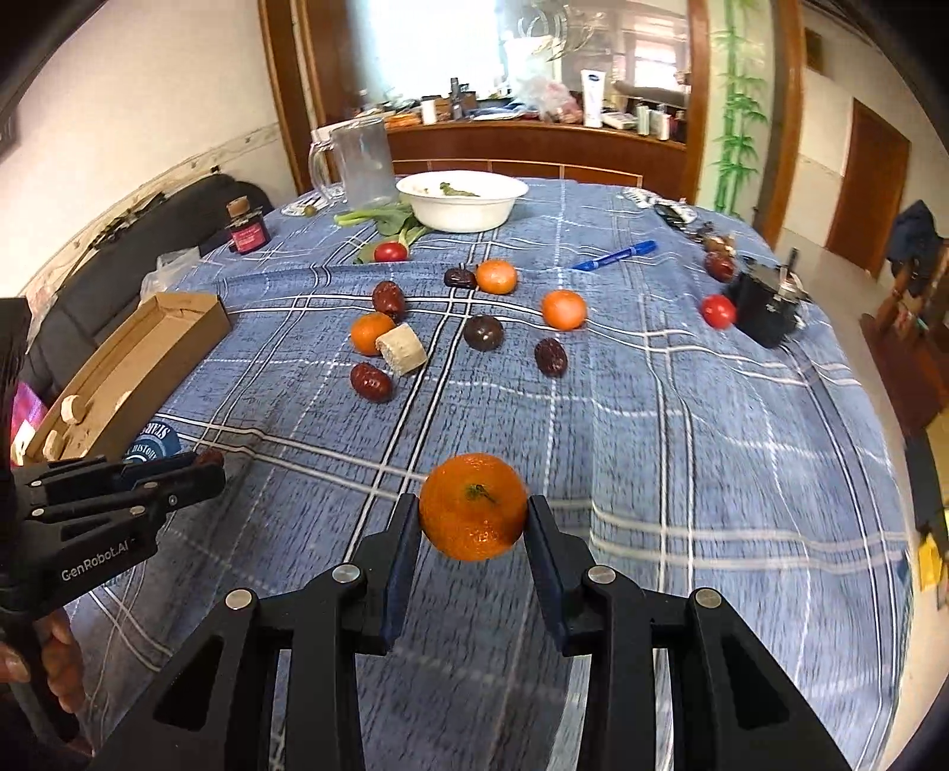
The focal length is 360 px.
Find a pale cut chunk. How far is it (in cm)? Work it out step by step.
Pixel: (403, 349)
Opposite edges: (389, 330), (415, 371)
Apparent size = sqrt((415 - 389)^2 + (371 - 330)^2) = 49 px
Physical size ≈ 3.2 cm
Depth = focal length * physical size / apparent size = 360 * 3.2 / 49 = 23.5 cm
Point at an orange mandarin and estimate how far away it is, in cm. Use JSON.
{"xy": [473, 506], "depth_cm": 10.4}
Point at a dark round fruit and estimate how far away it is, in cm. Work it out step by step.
Pixel: (483, 331)
Opposite edges: (462, 333), (504, 333)
Apparent size = 504 - 462 = 42 px
Physical size ≈ 2.9 cm
Depth = focal length * physical size / apparent size = 360 * 2.9 / 42 = 24.9 cm
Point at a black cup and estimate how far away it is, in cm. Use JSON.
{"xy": [768, 311], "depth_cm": 21.1}
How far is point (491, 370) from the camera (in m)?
0.236
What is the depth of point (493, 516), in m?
0.104
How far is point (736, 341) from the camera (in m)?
0.238
